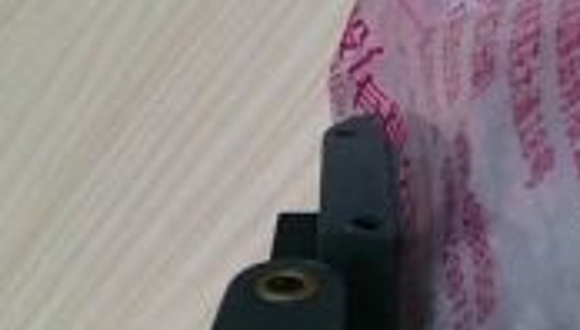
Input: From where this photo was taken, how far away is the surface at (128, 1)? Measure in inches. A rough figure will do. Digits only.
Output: 10
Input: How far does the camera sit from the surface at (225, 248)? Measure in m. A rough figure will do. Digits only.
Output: 0.19
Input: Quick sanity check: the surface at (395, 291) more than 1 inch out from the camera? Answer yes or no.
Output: Yes
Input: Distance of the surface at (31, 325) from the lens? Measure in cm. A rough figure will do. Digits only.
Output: 21
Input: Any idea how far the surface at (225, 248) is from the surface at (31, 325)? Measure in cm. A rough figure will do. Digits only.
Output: 6
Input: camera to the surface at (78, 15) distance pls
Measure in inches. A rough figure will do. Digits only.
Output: 11
